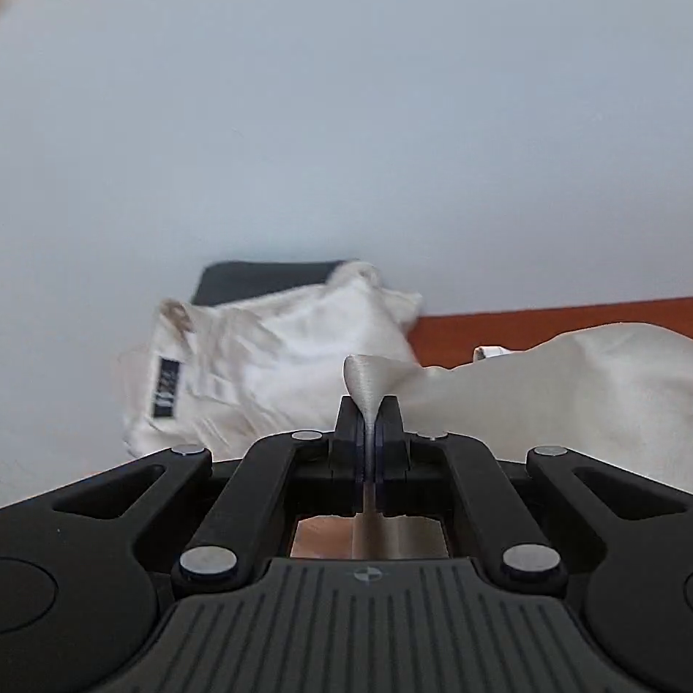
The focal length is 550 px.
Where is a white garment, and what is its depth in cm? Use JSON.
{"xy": [252, 368], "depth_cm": 41.5}
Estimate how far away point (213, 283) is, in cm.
57.4
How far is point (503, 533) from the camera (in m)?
0.07
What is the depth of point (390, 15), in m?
0.46
